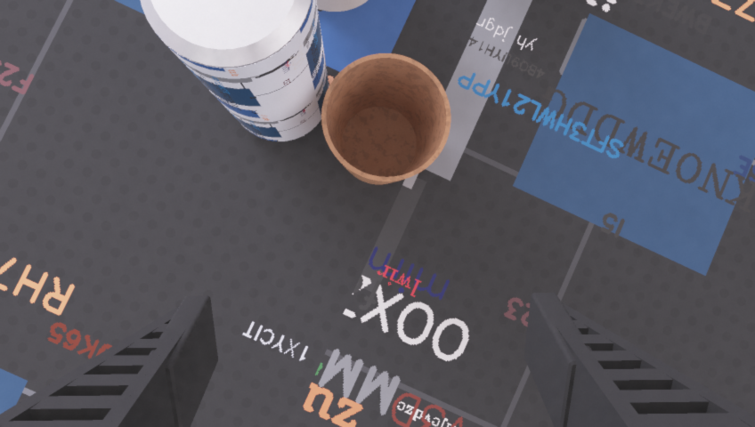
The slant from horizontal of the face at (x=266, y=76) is 90 deg.
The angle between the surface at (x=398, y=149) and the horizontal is 0 deg.
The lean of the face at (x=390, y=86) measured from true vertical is 5 deg.
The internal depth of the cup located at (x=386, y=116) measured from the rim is 0.064 meters.
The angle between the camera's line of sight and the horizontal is 86 deg.
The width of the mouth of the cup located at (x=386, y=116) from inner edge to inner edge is 0.051 meters.
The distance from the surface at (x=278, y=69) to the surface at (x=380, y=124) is 0.119 meters.
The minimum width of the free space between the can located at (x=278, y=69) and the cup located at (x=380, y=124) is 0.006 meters.
